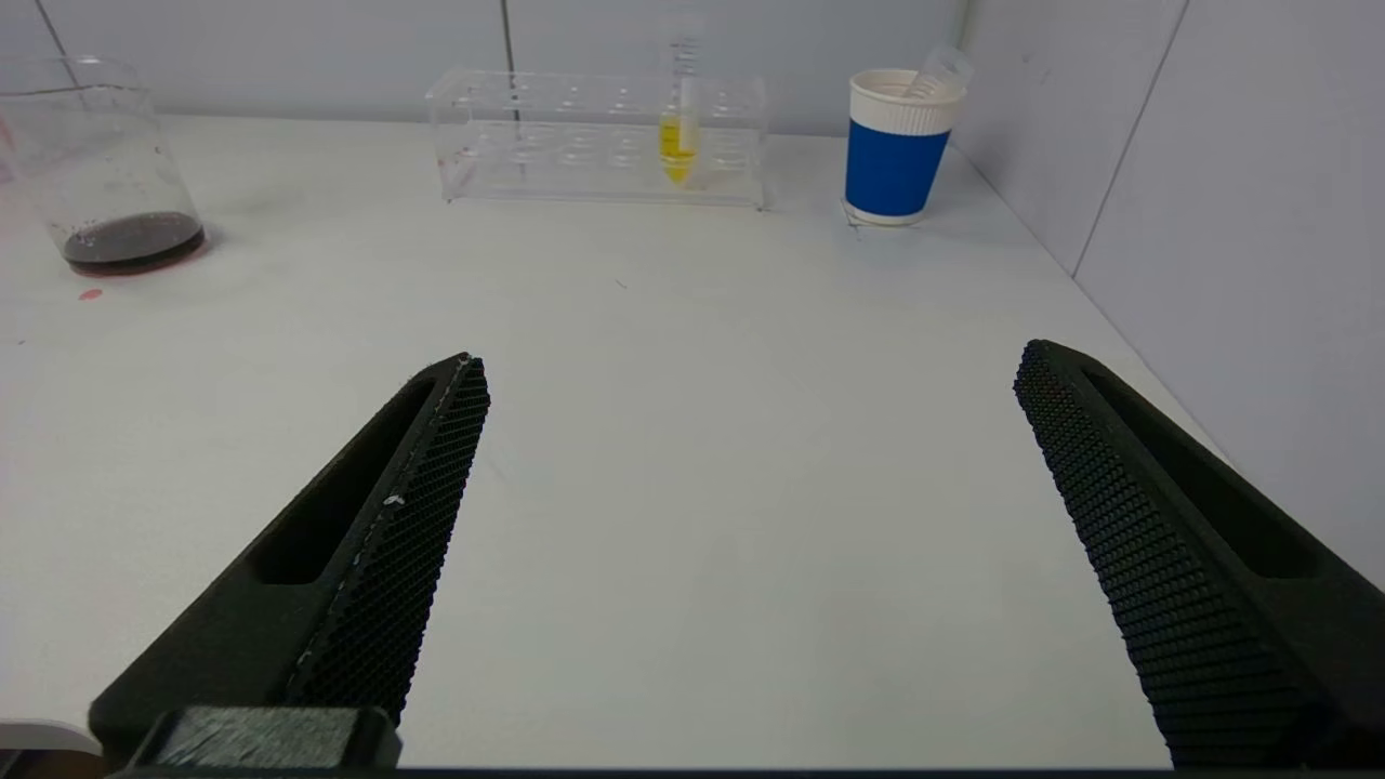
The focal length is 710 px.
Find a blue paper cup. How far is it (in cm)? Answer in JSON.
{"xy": [901, 126], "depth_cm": 45.7}
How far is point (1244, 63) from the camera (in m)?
0.319
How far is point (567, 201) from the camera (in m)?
0.520
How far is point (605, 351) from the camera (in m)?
0.373
